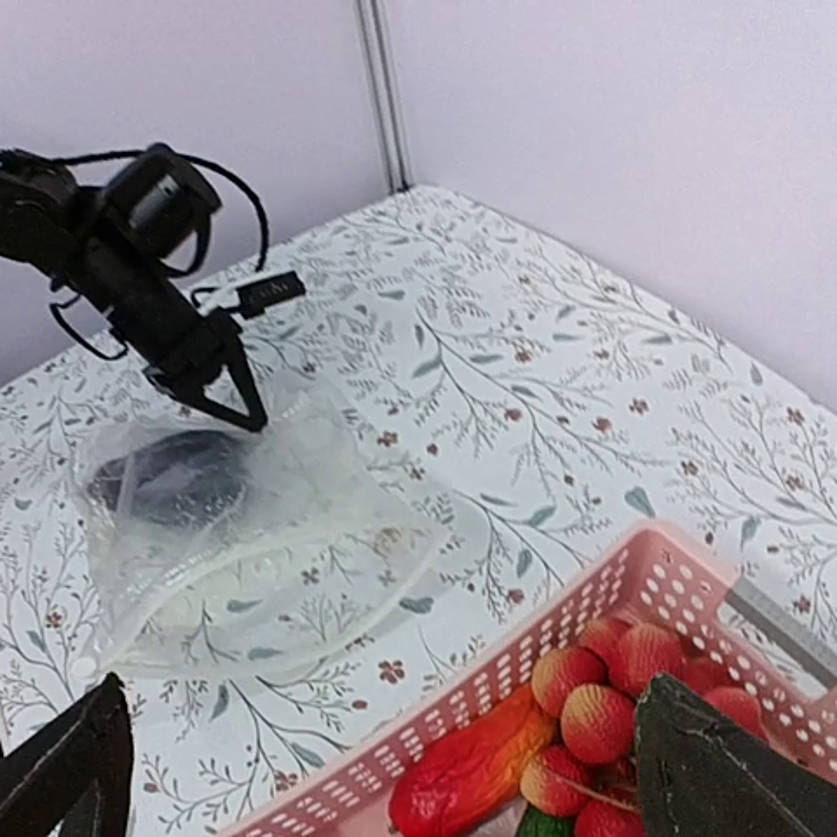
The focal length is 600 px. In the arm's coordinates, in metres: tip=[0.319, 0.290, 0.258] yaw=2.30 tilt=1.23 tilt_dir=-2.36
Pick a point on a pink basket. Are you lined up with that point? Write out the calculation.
Pink basket: pixel (656, 576)
Going straight down, the gripper lands at: (455, 833)
Offset right in the picture ≈ 0.130 m
Offset up in the picture ≈ 0.123 m
Picture right, in the arm's axes = (cos(yaw), sin(yaw)) = (cos(2.30), sin(2.30)) = (-0.666, 0.746)
Picture up, in the arm's axes = (-sin(yaw), cos(yaw)) = (-0.746, -0.666)
Move = offset right × picture right + offset up × picture up = 0.130 × (-0.666, 0.746) + 0.123 × (-0.746, -0.666) = (-0.178, 0.015) m
Target = tip + move = (0.319, 0.290) + (-0.178, 0.015) = (0.141, 0.305) m
Distance to move = √((-0.178)² + 0.015²) = 0.179 m
Lined up (within 0.02 m)? 0.179 ≥ 0.02, so no
